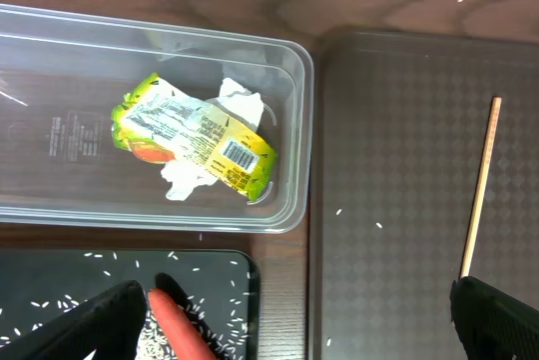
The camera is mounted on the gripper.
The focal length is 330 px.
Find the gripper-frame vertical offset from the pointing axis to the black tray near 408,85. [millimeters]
Up: 12 mm.

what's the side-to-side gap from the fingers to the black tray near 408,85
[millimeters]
Right: 115 mm.

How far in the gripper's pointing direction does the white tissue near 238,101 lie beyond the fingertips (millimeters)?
217 mm.

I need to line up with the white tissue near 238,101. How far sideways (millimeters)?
Left: 53 mm.

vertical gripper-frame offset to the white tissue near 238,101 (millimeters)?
Up: 9 mm.

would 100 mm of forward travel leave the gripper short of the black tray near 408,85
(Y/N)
Y.

